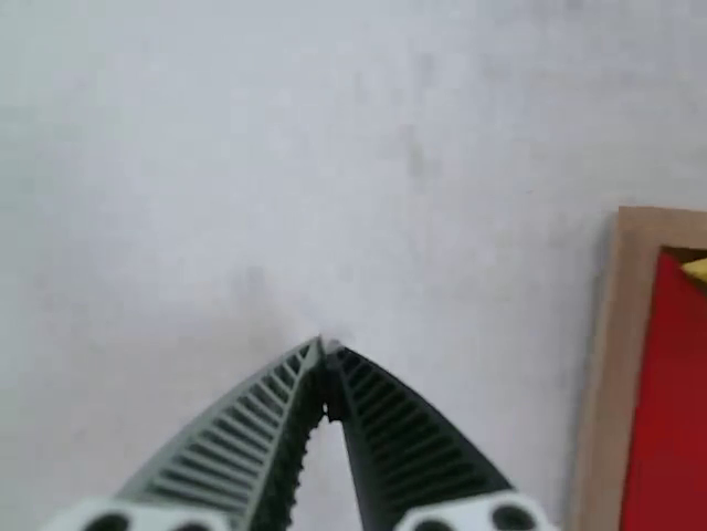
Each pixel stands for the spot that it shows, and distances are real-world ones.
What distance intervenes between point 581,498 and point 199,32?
0.175 meters

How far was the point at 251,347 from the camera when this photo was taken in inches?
5.94

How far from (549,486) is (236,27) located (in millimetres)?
161

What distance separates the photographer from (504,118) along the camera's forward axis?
0.142 metres

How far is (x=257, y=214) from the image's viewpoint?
0.492ft

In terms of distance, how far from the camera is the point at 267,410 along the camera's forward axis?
98 millimetres

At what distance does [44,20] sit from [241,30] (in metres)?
0.064

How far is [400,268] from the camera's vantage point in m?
0.146

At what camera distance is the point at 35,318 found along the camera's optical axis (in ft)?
0.517

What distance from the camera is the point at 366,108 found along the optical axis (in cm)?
14.6

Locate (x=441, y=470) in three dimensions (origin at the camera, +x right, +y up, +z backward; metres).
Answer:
(0.015, -0.035, -0.086)

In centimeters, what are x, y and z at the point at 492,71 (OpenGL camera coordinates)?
(4.0, 5.5, -14.2)

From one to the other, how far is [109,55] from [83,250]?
60 millimetres

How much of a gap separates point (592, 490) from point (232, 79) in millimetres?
158

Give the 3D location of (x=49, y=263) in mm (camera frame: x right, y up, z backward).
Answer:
(-95, 0, -157)

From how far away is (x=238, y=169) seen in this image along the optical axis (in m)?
0.150

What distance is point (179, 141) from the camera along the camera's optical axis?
0.152m
